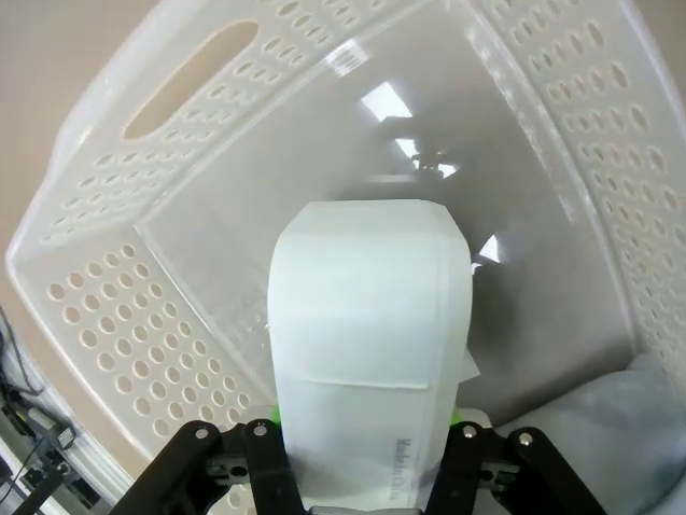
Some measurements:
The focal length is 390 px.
### Measure the basket floor @ x=214, y=258 to the box @ x=371, y=334, straight line. Answer in cm.
The Euclidean distance from the basket floor @ x=214, y=258 to the box @ x=371, y=334 measures 12.0 centimeters.

### Measure the spot at pixel x=73, y=59 to the spot at pixel x=347, y=323, straight line. Answer in cm.
The Euclidean distance from the spot at pixel x=73, y=59 to the spot at pixel x=347, y=323 measures 22.2 centimeters.

### Measure the spot at pixel x=551, y=366 to the spot at pixel x=293, y=188, straight line. Answer in cm.
The Euclidean distance from the spot at pixel x=551, y=366 to the spot at pixel x=293, y=188 measures 13.7 centimeters.

### Measure the spot at pixel x=248, y=231 to the spot at pixel x=60, y=315, straight line. Answer in cm.
The Euclidean distance from the spot at pixel x=248, y=231 to the spot at pixel x=60, y=315 measures 9.4 centimeters.

### How far away does the box @ x=371, y=334 sit from the point where this was shot? Answer in cm.
The range from the camera to the box @ x=371, y=334 is 8.7 centimeters.

### How far into the scene is the spot at pixel x=293, y=188, counting from the camera? Answer in cm.
Relative to the camera, the spot at pixel x=293, y=188 sits at a depth of 16.1 centimeters.

### How far away from the viewer does the basket floor @ x=214, y=258 sit? Answer in cm.
The camera is separated from the basket floor @ x=214, y=258 by 18.4 centimeters.

### Which is closer to where the photo was taken from, the spot at pixel x=551, y=366 or the spot at pixel x=347, y=323?
Between the spot at pixel x=551, y=366 and the spot at pixel x=347, y=323, the one closer to the camera is the spot at pixel x=347, y=323.

